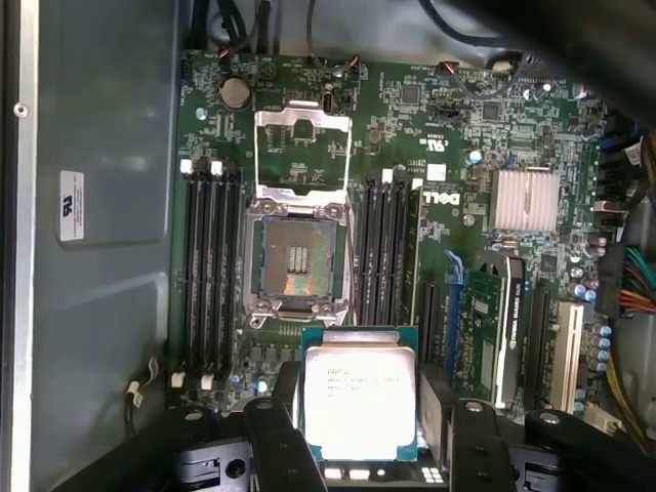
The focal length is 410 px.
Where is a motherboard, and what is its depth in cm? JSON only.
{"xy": [361, 194], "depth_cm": 28.8}
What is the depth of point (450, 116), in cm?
28.2
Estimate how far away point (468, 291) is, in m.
0.267
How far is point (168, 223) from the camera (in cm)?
28.1
